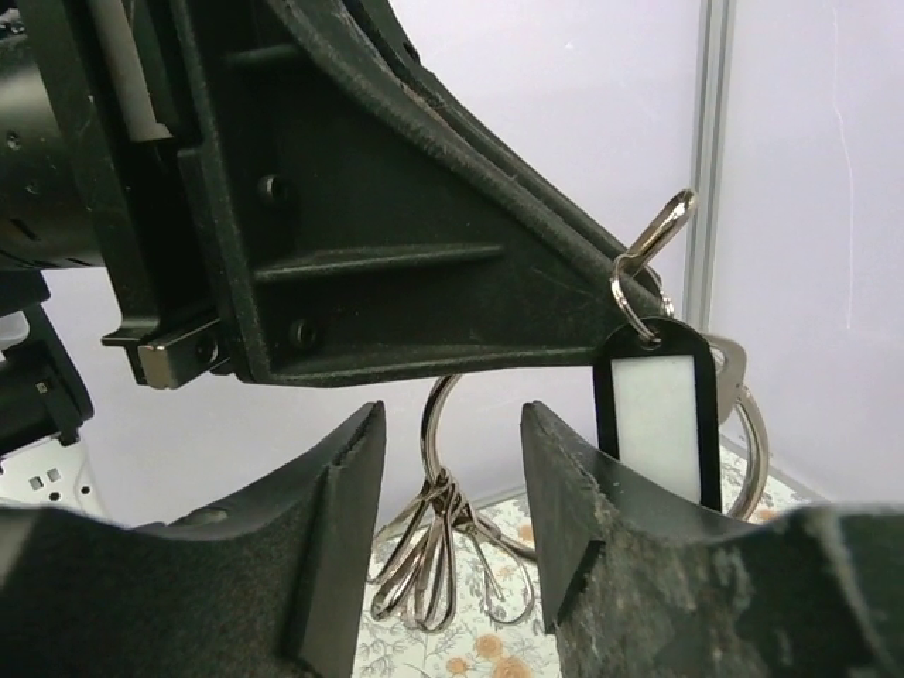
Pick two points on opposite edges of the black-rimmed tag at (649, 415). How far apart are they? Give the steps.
True span ≈ 2.2 cm
Endpoints: (597, 419), (717, 412)
Apparent span = √((717 − 597)² + (419 − 412)²) = 120 px
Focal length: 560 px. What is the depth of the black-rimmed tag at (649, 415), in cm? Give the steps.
Distance = focal length × true span / apparent span = 560 × 2.2 / 120 = 10.3 cm
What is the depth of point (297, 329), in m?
0.115
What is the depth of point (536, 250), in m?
0.104
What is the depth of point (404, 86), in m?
0.105
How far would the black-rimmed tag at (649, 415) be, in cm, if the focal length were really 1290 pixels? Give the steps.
Distance = focal length × true span / apparent span = 1290 × 2.2 / 120 = 23.7 cm
